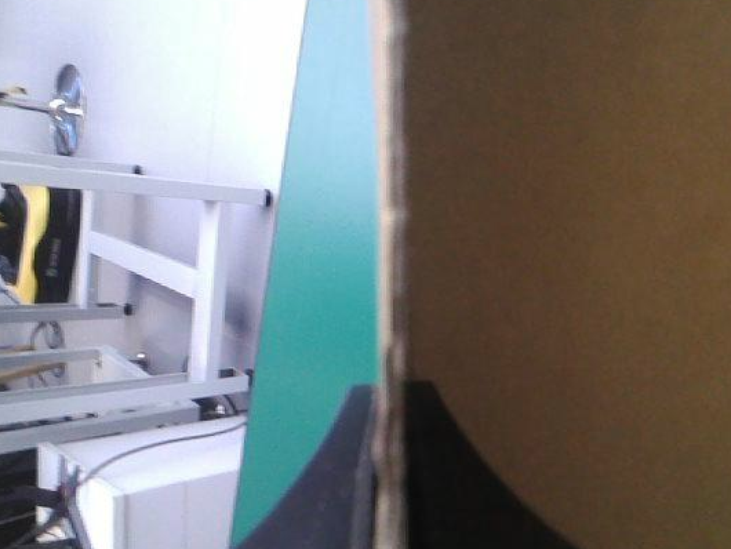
The spot at pixel 218,537 and the teal-green cover seen at 323,233: which of them is farther from the lens?
Options: the spot at pixel 218,537 | the teal-green cover seen at 323,233
the spot at pixel 218,537
What's the distance to the spot at pixel 167,25 from the camera position?
Options: 3.63 metres | 2.45 metres
2.45 metres
Quick one: depth of the spot at pixel 164,39?
Options: 2.46 metres | 0.57 metres | 1.18 metres | 5.14 metres
2.46 metres
Say how far the spot at pixel 305,366 is from the teal-green cover seen at 323,233.
Options: 0.11 metres | 0.05 metres | 0.52 metres | 0.24 metres
0.11 metres
Does the spot at pixel 305,366 lie beyond 0.42 metres of the camera?
Options: Yes | No
Yes
What's the spatial distance between the spot at pixel 246,106 and the spot at pixel 164,39?
Options: 1.00 metres | 2.55 metres | 1.59 metres | 0.62 metres
0.62 metres
what is distance of the spot at pixel 235,39 to the camera
Options: 3.56 metres | 10.04 metres | 2.12 metres | 5.98 metres
2.12 metres
what depth is the spot at pixel 243,344 at
Options: 4.16 metres | 2.14 metres | 1.10 metres | 8.09 metres
2.14 metres
